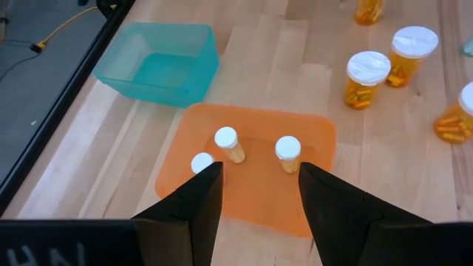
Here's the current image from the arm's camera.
Question: Which direction, right or left, is a sideways-moving arm going if it passes over the round white cap at (288, 144) before the bottle at (368, 66)?
Answer: Right.

Question: If the right half of the photo were blacked out, could you still see the bottle at (368, 66)?
Answer: No.

Question: If fog creeps into the image from the top edge, which of the round white cap at (288, 144) or the bottle at (368, 66) is swallowed first?
Answer: The bottle.

